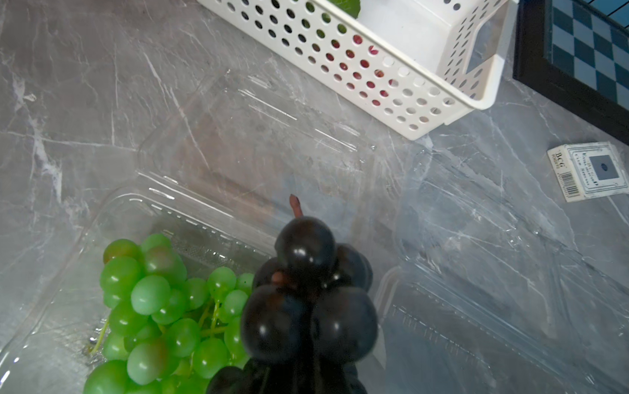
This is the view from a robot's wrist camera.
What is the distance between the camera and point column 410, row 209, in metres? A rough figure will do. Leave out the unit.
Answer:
0.26
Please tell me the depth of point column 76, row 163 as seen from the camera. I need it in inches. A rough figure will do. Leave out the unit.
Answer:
8
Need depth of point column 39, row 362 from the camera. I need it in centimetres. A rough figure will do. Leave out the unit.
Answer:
16
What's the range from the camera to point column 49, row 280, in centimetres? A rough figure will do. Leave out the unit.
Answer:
17
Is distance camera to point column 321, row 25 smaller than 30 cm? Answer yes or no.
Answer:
yes
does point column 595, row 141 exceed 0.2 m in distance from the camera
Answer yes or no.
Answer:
yes
